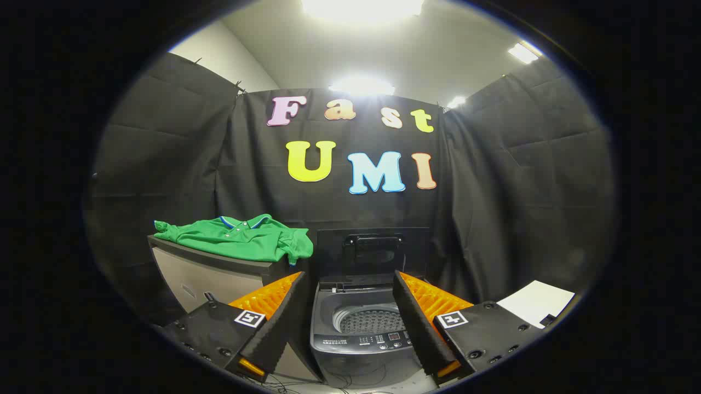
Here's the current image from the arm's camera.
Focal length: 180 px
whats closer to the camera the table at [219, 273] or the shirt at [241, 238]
The table sits closer.
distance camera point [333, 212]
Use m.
Approximately 1.077 m.
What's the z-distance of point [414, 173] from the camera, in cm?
Somewhere near 116.5 cm.
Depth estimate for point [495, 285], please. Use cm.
It's 71.2 cm away.
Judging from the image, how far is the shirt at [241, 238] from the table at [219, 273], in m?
Straight line: 0.113 m.
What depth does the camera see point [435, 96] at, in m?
About 2.236 m from the camera.
